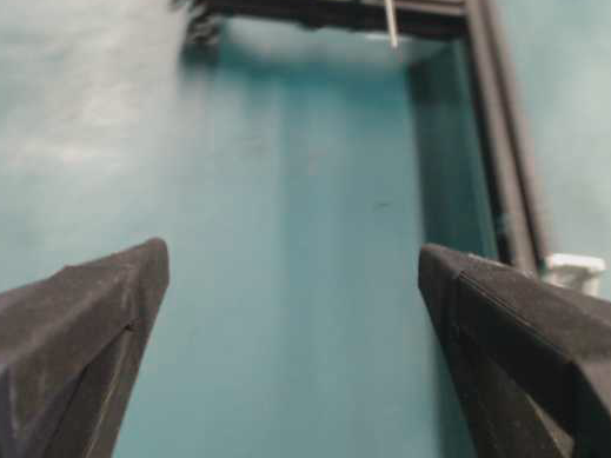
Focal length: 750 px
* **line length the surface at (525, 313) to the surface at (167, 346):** 21cm
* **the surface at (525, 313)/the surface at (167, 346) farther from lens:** the surface at (167, 346)
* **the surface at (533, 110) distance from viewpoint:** 44cm
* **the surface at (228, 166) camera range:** 38cm
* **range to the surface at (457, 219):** 37cm
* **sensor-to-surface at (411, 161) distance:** 40cm
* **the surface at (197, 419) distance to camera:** 28cm
